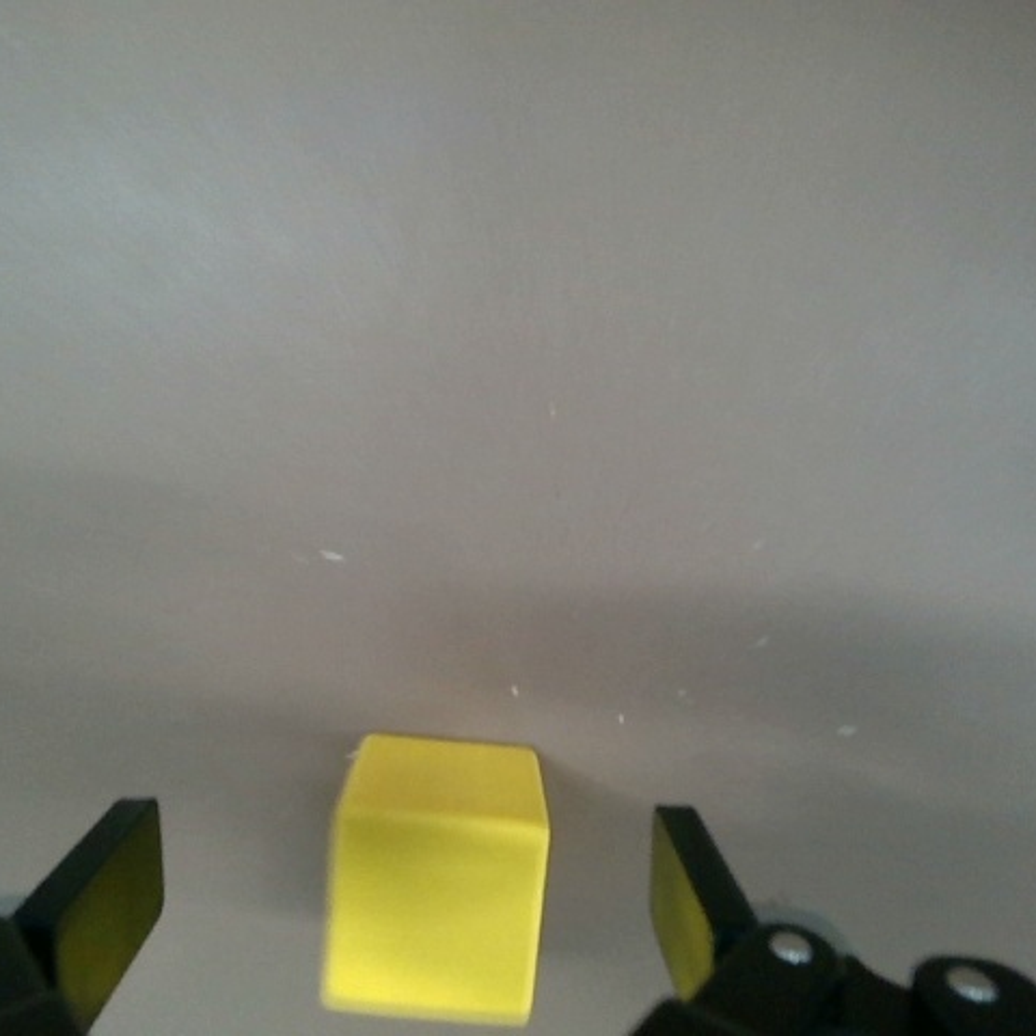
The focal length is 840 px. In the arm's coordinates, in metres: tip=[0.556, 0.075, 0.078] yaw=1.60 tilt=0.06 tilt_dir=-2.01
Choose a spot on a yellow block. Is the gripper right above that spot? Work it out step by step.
Yellow block: at (443, 825)
Spot straight below the gripper: (443, 705)
Error right in the image ≈ 0.003 m
Error up in the image ≈ -0.014 m
Image right, in the arm's axes = (cos(yaw), sin(yaw)) = (cos(1.60), sin(1.60)) = (-0.029, 1.000)
Image up, in the arm's axes = (-sin(yaw), cos(yaw)) = (-1.000, -0.029)
Move = error right · image right + error up · image up = 0.003 · (-0.029, 1.000) + (-0.014) · (-1.000, -0.029) = (0.014, 0.003) m
New position = tip + move = (0.556, 0.075) + (0.014, 0.003) = (0.570, 0.078) m
Distance to move = √(0.014² + 0.003²) = 0.014 m
Lined up (within 0.02 m)? 0.014 < 0.02, so yes
